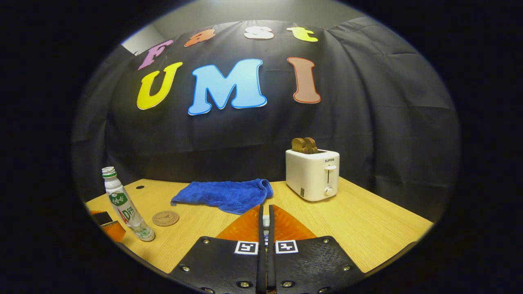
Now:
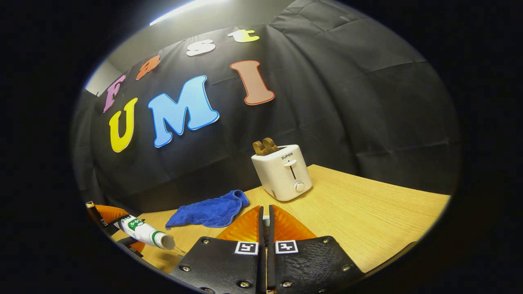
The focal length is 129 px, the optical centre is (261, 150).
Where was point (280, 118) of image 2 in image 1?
[320, 122]
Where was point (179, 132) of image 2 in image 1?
[220, 106]
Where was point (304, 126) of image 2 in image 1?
[338, 136]
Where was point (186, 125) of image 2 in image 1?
[229, 102]
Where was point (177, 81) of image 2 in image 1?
[230, 57]
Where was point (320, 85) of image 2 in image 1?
[365, 103]
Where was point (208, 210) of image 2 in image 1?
[228, 193]
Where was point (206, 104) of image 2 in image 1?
[256, 87]
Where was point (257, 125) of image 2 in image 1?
[297, 123]
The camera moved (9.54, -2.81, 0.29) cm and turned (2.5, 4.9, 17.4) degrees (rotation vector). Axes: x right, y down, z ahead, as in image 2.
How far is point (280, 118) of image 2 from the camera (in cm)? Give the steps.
In image 1: (320, 122)
Lens distortion: too large to triangulate
Depth by eye ≈ 63.3 cm
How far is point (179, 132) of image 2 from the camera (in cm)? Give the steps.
In image 1: (220, 106)
Lens distortion: too large to triangulate
Depth by eye ≈ 50.9 cm
